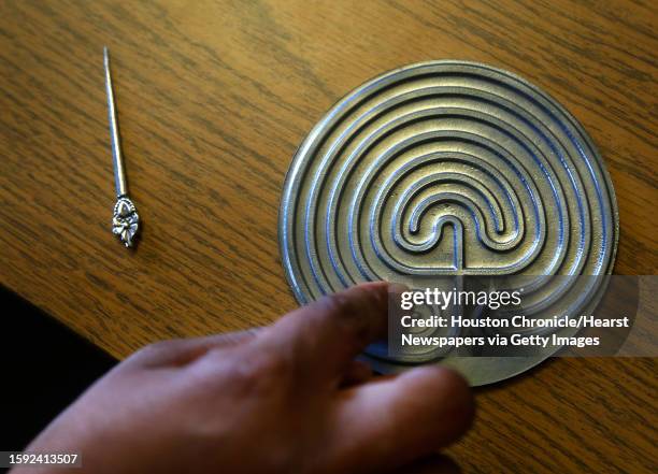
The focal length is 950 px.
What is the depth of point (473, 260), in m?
0.319
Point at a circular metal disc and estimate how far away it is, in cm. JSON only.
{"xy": [447, 194], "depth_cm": 32.3}
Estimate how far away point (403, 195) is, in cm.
32.6
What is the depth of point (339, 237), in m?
0.325
